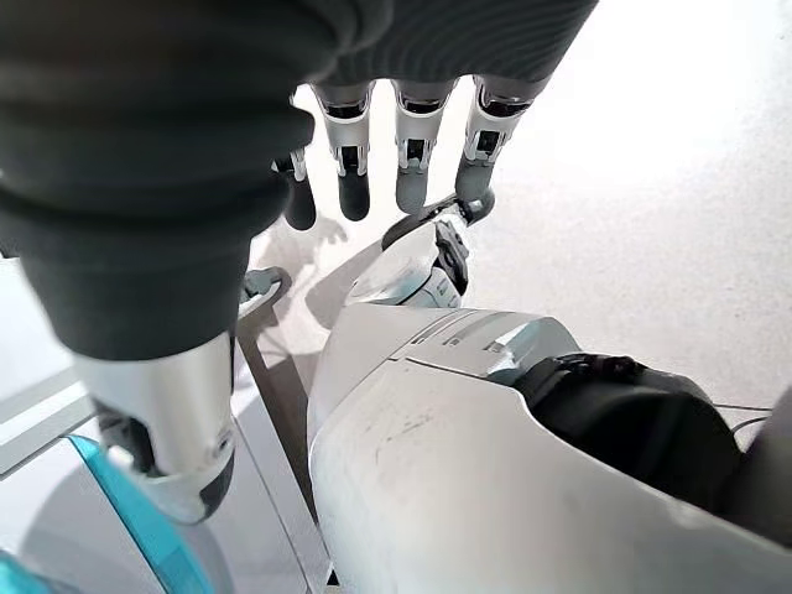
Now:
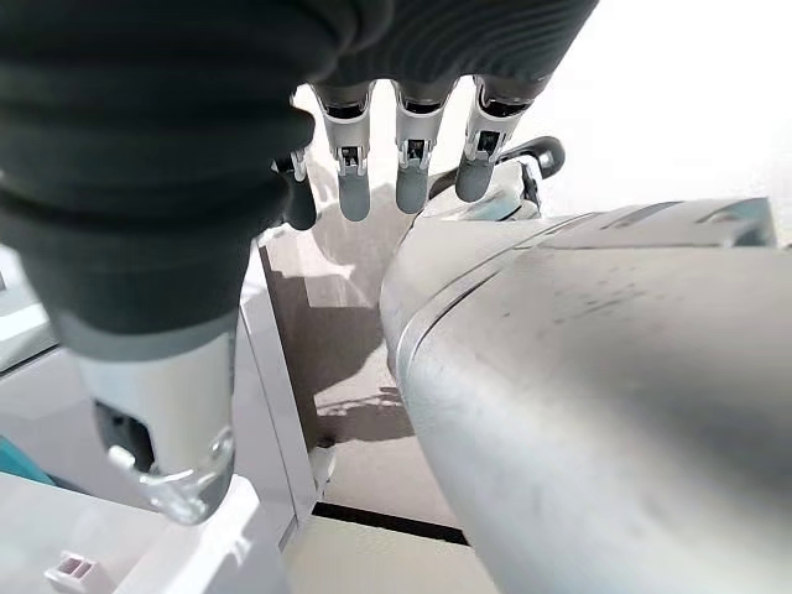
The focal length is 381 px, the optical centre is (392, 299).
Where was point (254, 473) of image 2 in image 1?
[256, 548]
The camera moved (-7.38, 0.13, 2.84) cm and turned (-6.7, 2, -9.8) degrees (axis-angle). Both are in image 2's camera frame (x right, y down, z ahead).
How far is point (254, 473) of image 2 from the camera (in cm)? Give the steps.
Same point in image 1: (256, 548)
Lens distortion: small
Corrected for the turn = (256, 548) rotated by (6.7, -2, 9.8) degrees = (215, 466)
Disparity in x = 215 - 254 = -39 px
Pixels from centre = 215 - 392 = -177 px
Depth = (focal length * move right - pixels from centre * move ahead) / disparity = (381 * (-7.38) - (-177) * 2.84) / (-39) = (-2811.78 - (-502.68)) / (-39) = -2309.1 / (-39) = 59.2 cm
